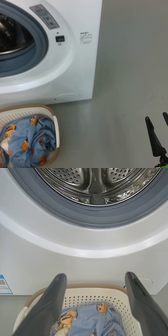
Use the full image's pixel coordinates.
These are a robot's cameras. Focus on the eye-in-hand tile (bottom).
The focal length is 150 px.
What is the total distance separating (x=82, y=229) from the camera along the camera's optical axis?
323 mm

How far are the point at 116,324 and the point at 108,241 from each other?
0.23 m

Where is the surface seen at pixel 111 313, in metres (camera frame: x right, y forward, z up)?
(0.077, 0.408, -0.174)

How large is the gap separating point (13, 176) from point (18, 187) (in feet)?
0.06

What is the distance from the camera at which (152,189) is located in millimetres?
280

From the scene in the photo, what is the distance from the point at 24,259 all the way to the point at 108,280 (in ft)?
0.79

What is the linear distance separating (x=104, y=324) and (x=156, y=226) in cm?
27.4

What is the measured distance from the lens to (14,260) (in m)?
0.35

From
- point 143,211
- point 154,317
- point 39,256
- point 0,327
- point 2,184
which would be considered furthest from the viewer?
point 0,327

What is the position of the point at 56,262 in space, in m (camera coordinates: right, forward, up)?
(-0.067, 0.370, -0.027)

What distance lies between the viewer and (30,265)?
1.224ft

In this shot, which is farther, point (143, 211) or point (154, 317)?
point (143, 211)

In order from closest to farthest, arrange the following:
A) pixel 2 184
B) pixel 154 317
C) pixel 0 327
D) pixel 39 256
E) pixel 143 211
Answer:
1. pixel 154 317
2. pixel 2 184
3. pixel 143 211
4. pixel 39 256
5. pixel 0 327

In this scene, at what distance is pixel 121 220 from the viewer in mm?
309

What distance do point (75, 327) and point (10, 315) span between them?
0.21 m

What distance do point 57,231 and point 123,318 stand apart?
30.7cm

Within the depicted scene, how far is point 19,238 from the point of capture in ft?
1.01

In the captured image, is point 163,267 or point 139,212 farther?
point 163,267

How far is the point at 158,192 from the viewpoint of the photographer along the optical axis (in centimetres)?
27.4

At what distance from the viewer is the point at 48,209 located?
278 mm

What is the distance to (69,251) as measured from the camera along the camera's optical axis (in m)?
0.35

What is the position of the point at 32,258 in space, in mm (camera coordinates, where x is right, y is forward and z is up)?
(-117, 353, -16)

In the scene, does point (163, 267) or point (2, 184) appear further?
point (163, 267)
